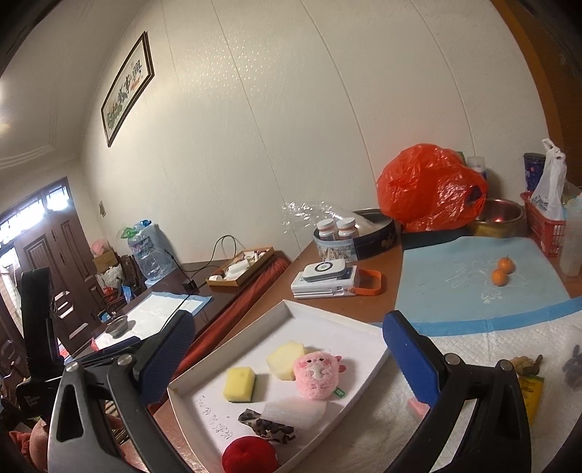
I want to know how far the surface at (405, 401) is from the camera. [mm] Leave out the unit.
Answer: 205
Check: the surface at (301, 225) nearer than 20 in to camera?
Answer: Nope.
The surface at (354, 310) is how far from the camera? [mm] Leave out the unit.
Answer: 417
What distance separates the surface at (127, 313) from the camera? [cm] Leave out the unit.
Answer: 94.6
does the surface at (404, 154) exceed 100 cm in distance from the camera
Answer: Nope.
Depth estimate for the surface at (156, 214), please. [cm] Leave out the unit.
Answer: 149.3
